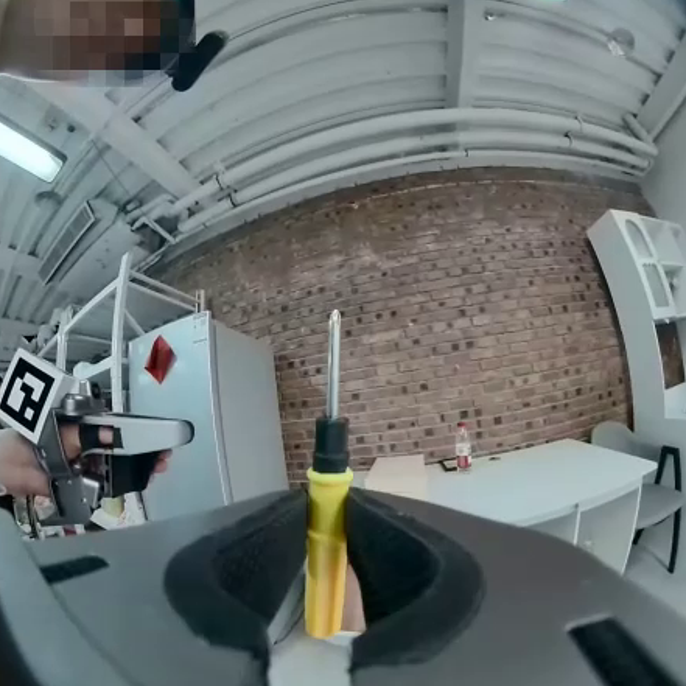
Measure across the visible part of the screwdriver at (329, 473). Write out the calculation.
Real span ≈ 2.1 cm
Edges: (308, 473), (352, 475)
Span in the image = √((352 - 308)² + (475 - 473)²) = 44 px
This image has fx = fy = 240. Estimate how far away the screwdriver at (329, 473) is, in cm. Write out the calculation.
Depth = focal length × real span / span in the image = 240 × 2.1 / 44 = 11.5 cm
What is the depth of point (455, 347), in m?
1.18
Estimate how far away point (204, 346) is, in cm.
82.7
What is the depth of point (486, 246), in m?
1.15
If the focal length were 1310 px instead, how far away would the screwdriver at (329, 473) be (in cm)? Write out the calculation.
Depth = focal length × real span / span in the image = 1310 × 2.1 / 44 = 62.5 cm
